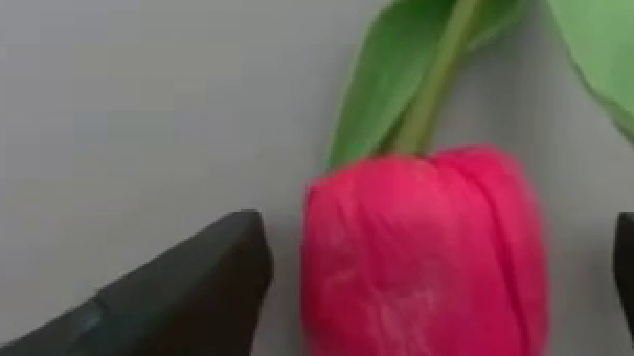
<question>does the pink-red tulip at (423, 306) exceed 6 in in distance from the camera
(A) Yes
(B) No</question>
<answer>B</answer>
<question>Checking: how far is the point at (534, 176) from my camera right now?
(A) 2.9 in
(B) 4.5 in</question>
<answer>B</answer>
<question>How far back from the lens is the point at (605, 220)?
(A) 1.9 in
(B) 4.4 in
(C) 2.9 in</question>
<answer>B</answer>
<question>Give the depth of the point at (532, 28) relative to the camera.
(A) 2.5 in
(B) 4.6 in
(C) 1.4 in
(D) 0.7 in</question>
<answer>B</answer>
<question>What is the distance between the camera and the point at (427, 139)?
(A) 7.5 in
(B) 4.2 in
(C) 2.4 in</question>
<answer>B</answer>
